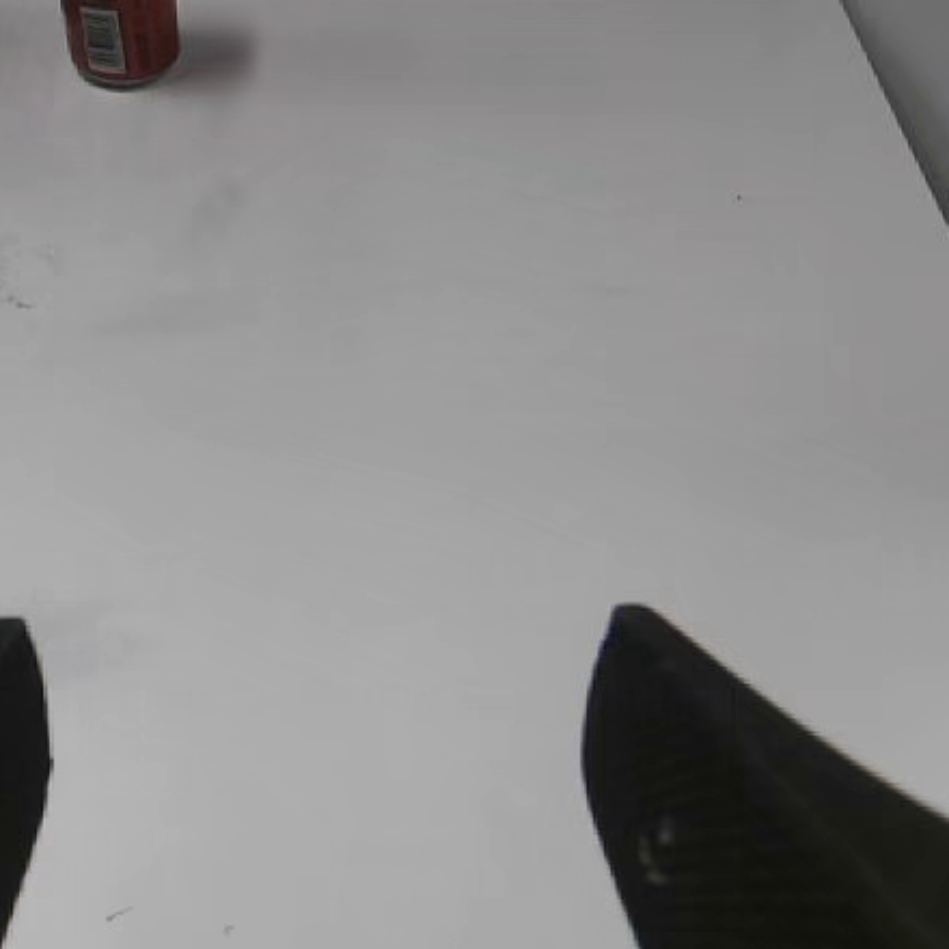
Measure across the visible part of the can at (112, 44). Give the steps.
Physical size ≈ 5.1 cm
Edge pixels: (70, 44), (177, 44)
Apparent size = 177 − 70 = 107 px
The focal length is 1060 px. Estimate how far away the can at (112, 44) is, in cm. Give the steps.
Distance from the camera = focal length × physical size ÷ apparent size = 1060 × 5.1 ÷ 107 = 50.5 cm
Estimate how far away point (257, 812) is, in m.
0.308
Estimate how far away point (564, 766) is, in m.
0.317
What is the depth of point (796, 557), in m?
0.362
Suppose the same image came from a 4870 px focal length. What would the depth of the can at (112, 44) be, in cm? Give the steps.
Distance from the camera = focal length × physical size ÷ apparent size = 4870 × 5.1 ÷ 107 = 232.1 cm
